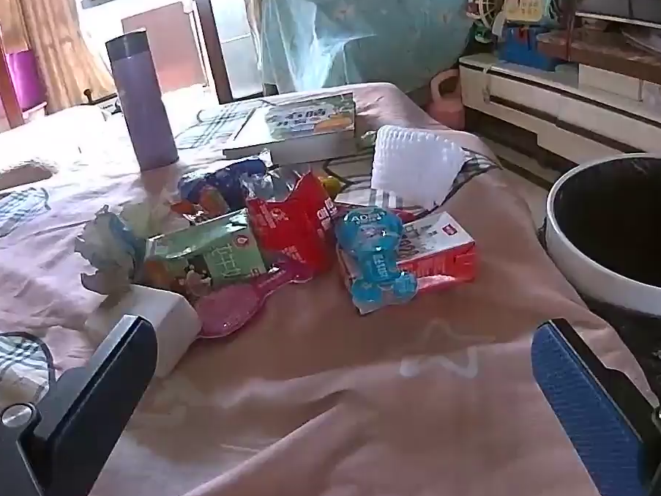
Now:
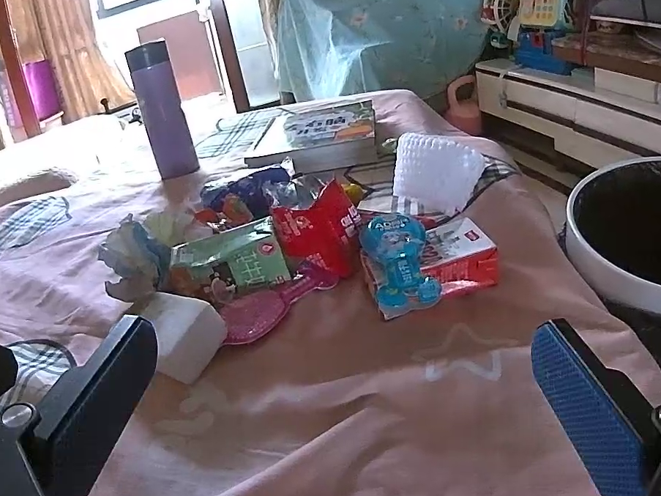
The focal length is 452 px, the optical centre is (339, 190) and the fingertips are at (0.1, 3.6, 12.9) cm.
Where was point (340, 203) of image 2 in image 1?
[316, 195]
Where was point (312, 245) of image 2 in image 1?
[287, 237]
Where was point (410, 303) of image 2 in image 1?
[385, 298]
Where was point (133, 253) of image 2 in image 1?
[109, 245]
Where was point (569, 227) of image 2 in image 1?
[549, 223]
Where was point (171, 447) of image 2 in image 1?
[144, 441]
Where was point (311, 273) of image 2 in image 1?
[287, 266]
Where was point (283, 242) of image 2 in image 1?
[258, 234]
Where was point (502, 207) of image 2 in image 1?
[481, 202]
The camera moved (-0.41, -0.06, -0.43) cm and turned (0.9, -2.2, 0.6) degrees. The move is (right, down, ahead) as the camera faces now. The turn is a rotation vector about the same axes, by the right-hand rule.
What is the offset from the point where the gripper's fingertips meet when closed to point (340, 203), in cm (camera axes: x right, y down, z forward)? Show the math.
Match in image 1: (316, 195)
Lens distortion: small
With the camera's turn undone = (316, 195) rotated by (-0.9, 2.2, -0.6) degrees = (333, 202)
Shift in x = 333 - 340 = -7 px, too small to triangulate
Estimated depth: about 31.4 cm
Right of the camera = (x - centre x) * depth / focal length = (340 - 339) * 31.4 / 452 = 0.1 cm
Down from the camera = (y - centre y) * depth / focal length = (203 - 190) * 31.4 / 452 = 0.9 cm
From the fingertips = (right, down, depth) - fingertips = (0.1, 0.9, 31.4) - (0.1, 3.6, 12.9) = (0.0, -2.7, 18.5) cm
Would the fingertips close on that exact spot? no
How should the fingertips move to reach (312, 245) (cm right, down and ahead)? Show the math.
Match in image 1: (287, 237)
Lens distortion: small
With the camera's turn undone = (287, 237) rotated by (-0.9, 2.2, -0.6) degrees = (305, 244)
Shift in x = 305 - 312 = -7 px, too small to triangulate
Estimated depth: about 31.5 cm
Right of the camera = (x - centre x) * depth / focal length = (312 - 339) * 31.5 / 452 = -1.9 cm
Down from the camera = (y - centre y) * depth / focal length = (245 - 190) * 31.5 / 452 = 3.8 cm
From the fingertips = (right, down, depth) - fingertips = (-1.9, 3.8, 31.5) - (0.1, 3.6, 12.9) = (-2.0, 0.2, 18.6) cm
Would the fingertips close on that exact spot? no
